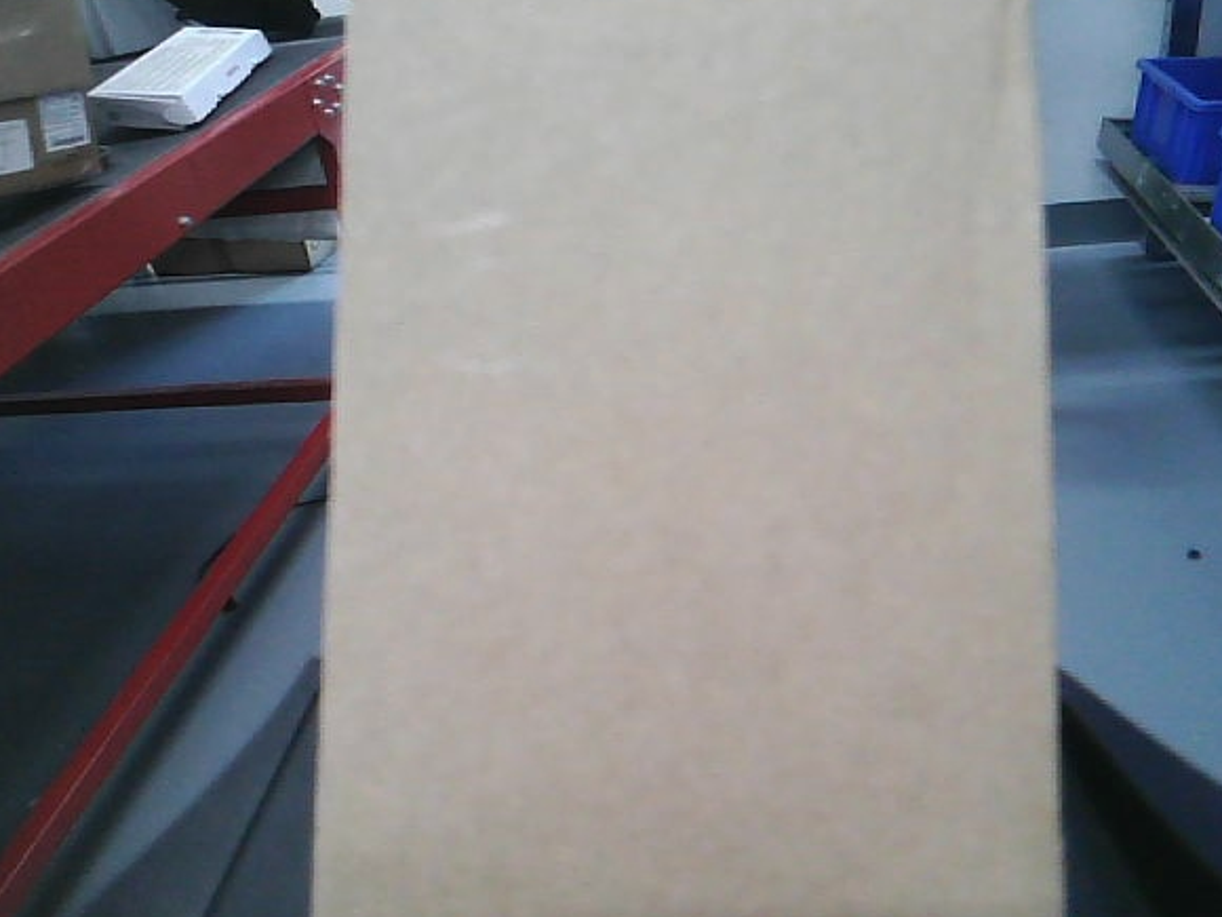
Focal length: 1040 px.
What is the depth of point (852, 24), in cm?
7.3
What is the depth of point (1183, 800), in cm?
7.7
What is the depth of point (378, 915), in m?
0.072
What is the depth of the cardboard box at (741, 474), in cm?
7.2
